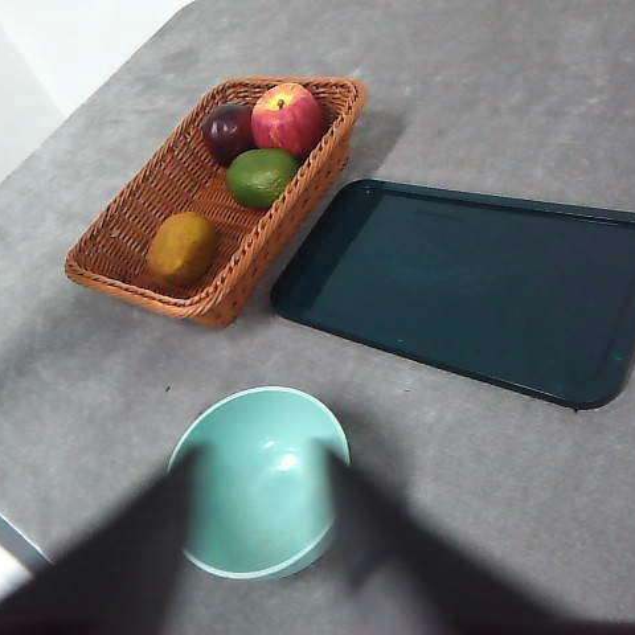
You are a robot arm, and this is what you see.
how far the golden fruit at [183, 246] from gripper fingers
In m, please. Something like 0.423 meters.
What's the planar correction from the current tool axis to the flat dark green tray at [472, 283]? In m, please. Move the gripper 0.160 meters to the right and 0.067 meters down.
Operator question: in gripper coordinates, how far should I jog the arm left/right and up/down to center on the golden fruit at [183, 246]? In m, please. The sideways and vertical offset from the gripper's axis to the golden fruit at [183, 246] is 0.067 meters to the left and 0.063 meters down.
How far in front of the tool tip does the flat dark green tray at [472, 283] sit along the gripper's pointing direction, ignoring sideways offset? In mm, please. Looks like 321 millimeters.
